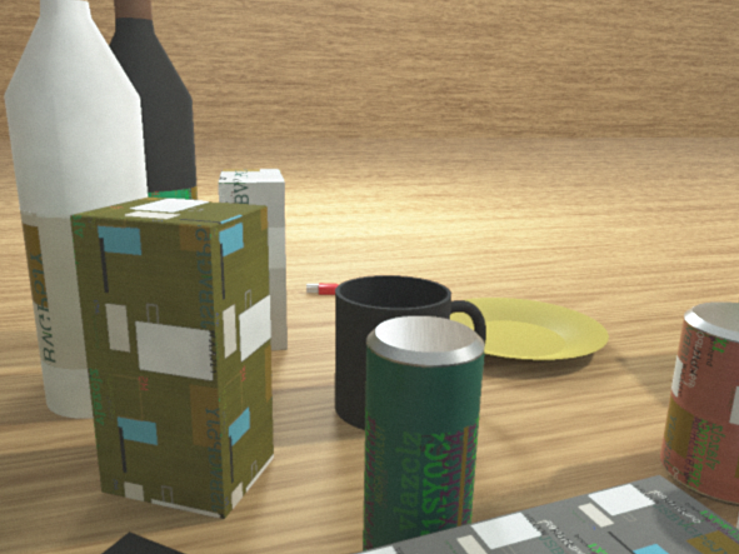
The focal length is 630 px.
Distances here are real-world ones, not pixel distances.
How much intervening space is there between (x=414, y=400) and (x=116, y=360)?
183 millimetres

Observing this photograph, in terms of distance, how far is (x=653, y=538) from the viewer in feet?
0.848

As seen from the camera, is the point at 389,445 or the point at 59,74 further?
the point at 59,74

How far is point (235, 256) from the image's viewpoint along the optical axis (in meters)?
0.342

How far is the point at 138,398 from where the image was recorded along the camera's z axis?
35.4 cm

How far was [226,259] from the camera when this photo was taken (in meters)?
0.333

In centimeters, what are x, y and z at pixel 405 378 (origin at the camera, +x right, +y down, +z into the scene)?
(1.5, 4.2, 26.2)

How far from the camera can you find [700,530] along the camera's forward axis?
0.264 metres

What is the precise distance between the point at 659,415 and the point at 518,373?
120mm

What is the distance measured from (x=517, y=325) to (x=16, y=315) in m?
0.543

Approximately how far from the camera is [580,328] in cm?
64.4

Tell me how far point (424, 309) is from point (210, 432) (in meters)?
0.167

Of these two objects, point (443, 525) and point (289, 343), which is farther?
point (289, 343)

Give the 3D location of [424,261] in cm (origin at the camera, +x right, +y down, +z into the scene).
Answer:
(8.3, -2.2, 94.3)

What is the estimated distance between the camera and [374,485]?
287mm

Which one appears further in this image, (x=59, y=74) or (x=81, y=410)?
(x=81, y=410)

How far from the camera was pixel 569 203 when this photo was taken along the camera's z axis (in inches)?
59.67
